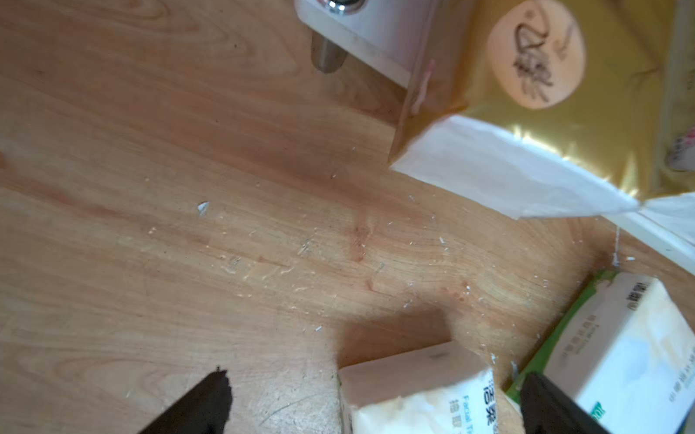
Operator: Point (341, 143) is how far from the camera?
A. 4.0 inches B. 8.3 inches
Robot: B
Operator: Taking 5.9 inches as the threshold, is point (294, 86) beyond it from the camera?
A. Yes B. No
Robot: A
Operator: Work out how far point (198, 357) is from point (410, 223).
A. 63.7 inches B. 6.3 inches C. 29.5 inches D. 13.7 inches
Robot: B
Operator: How much farther off is point (533, 310) than point (198, 357)?
A. 3.5 inches B. 1.8 inches
Robot: B
Operator: How far off is point (533, 310) from point (294, 86)?
A. 6.1 inches B. 15.8 inches C. 9.8 inches
Robot: C
Operator: What is the distance between the camera and point (483, 279)?
A. 8.9 inches B. 14.4 inches
Robot: A
Operator: Depth estimate for point (410, 223), please.
A. 38.6 inches B. 4.0 inches C. 8.5 inches D. 18.2 inches
Robot: C
Operator: Tell me the distance from the viewpoint to point (114, 65).
A. 7.5 inches B. 4.8 inches
Robot: A
